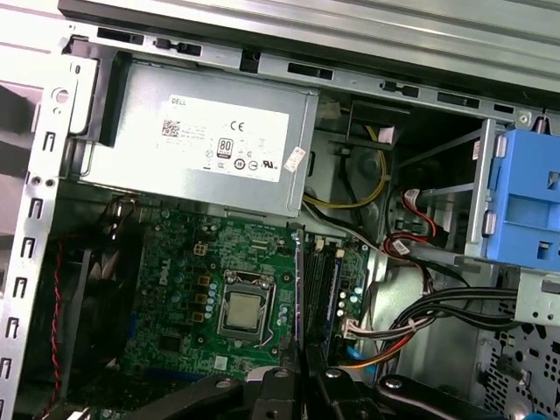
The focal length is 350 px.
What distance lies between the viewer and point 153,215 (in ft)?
1.138

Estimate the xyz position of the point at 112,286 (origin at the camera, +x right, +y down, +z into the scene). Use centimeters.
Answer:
(-12.3, 5.3, 25.2)

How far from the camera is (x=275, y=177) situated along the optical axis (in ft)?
0.693

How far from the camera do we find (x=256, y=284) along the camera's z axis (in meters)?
0.347

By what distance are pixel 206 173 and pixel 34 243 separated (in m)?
0.102

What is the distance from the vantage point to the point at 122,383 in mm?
309

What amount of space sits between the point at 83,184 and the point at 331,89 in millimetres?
171

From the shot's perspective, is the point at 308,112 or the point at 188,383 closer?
the point at 308,112

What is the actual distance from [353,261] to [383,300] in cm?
6.0

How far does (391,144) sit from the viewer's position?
0.218 metres

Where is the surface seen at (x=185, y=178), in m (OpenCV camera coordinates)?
(-0.057, -0.021, 0.209)

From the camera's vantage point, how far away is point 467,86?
20.4 cm

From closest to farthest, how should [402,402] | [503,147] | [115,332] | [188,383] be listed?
[402,402] → [503,147] → [115,332] → [188,383]

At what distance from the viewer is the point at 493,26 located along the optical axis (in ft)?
0.614

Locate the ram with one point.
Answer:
(299,290)

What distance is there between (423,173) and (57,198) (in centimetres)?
28.4

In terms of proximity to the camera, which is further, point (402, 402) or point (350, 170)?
point (350, 170)

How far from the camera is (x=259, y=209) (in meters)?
0.211
